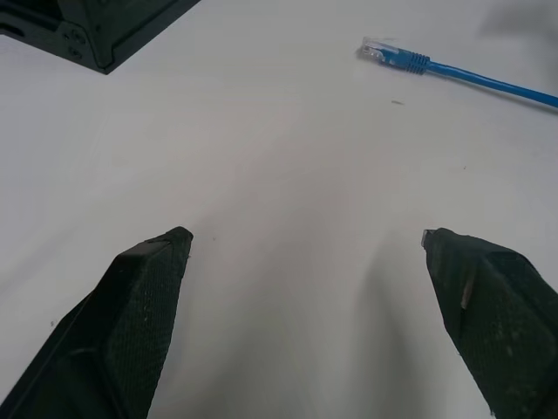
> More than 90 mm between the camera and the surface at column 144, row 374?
Nope.
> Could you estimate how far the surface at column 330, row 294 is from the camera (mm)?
It's roughly 121 mm from the lens.
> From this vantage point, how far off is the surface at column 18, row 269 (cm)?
Looks like 11.3 cm.
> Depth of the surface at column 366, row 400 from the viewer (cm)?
10.3 cm from the camera.
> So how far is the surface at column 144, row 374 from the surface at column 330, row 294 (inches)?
2.8 in or so.
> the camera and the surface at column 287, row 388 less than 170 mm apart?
Yep.
